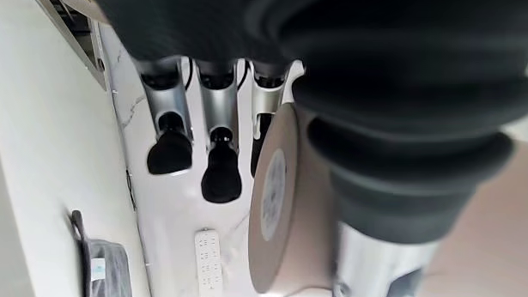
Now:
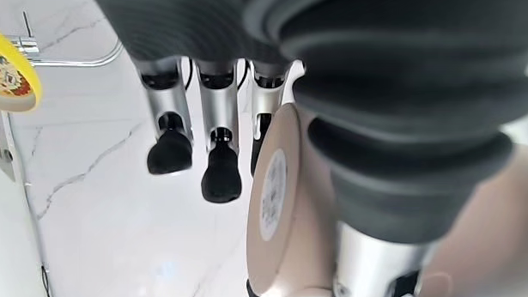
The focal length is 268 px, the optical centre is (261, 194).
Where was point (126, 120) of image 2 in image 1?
hidden
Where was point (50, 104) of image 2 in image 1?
hidden
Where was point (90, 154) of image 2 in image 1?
hidden
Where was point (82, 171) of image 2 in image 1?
hidden
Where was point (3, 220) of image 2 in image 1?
[103, 134]
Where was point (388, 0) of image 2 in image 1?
on the gripper
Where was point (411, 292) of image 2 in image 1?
on the gripper
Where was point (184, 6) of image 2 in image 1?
on the gripper
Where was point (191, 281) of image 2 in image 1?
[242, 207]
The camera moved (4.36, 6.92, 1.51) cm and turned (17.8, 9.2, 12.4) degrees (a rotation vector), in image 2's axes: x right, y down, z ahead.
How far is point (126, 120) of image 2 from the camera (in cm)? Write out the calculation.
In image 1: hidden, so can't triangulate
Depth by eye ≈ 76.4 cm
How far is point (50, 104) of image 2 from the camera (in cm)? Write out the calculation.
In image 1: hidden, so can't triangulate
Depth by eye ≈ 68.7 cm
